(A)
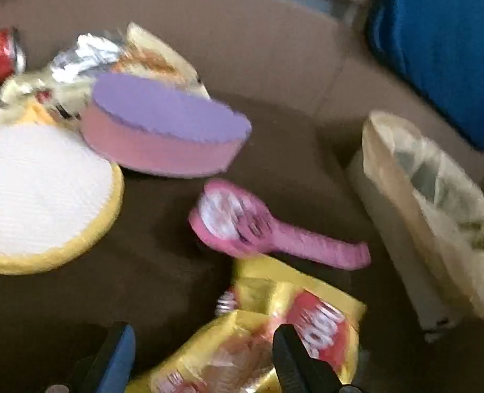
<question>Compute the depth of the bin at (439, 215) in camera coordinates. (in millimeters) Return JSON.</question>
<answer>{"answer_mm": 235}</answer>
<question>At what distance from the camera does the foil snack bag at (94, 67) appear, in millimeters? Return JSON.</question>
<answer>{"answer_mm": 243}</answer>
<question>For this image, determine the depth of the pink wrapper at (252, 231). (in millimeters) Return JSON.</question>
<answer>{"answer_mm": 168}</answer>
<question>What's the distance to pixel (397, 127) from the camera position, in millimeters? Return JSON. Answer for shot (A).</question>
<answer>{"answer_mm": 369}</answer>
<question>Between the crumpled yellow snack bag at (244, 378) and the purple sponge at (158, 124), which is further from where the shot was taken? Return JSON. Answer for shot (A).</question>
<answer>{"answer": "purple sponge"}</answer>
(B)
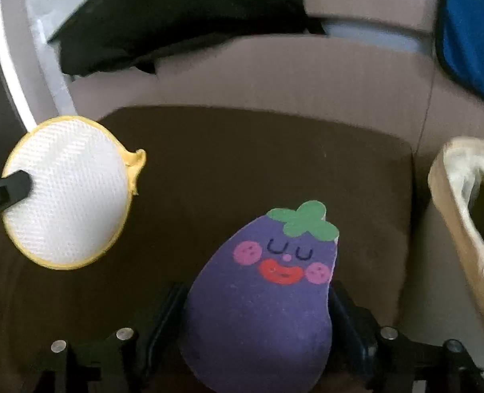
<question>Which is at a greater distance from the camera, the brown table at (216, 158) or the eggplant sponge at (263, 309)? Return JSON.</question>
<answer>{"answer": "brown table"}</answer>
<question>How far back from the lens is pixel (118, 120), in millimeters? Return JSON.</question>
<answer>{"answer_mm": 433}</answer>
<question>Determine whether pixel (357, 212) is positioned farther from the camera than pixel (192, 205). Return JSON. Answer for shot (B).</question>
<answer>{"answer": false}</answer>
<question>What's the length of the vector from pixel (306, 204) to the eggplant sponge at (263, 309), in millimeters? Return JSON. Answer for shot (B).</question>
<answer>{"answer_mm": 66}</answer>
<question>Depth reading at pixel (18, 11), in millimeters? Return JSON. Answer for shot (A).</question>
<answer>{"answer_mm": 211}</answer>
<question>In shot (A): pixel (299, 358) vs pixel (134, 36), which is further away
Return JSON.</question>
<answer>{"answer": "pixel (134, 36)"}</answer>
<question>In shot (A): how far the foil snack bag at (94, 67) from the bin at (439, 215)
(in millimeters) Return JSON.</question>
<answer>{"answer_mm": 311}</answer>
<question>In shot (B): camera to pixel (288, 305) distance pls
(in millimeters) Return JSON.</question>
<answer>{"answer_mm": 89}</answer>
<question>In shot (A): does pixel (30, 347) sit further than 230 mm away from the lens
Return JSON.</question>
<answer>{"answer": false}</answer>
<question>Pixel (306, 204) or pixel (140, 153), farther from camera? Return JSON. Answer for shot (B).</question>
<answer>{"answer": "pixel (140, 153)"}</answer>
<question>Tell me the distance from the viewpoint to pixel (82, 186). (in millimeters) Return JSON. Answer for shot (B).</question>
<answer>{"answer_mm": 148}</answer>
